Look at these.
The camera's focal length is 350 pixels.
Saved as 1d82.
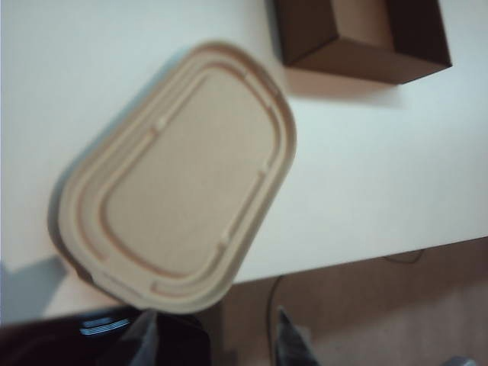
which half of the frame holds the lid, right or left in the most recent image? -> left
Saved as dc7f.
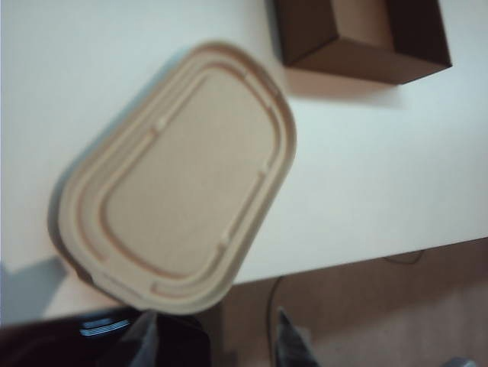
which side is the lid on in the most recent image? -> left
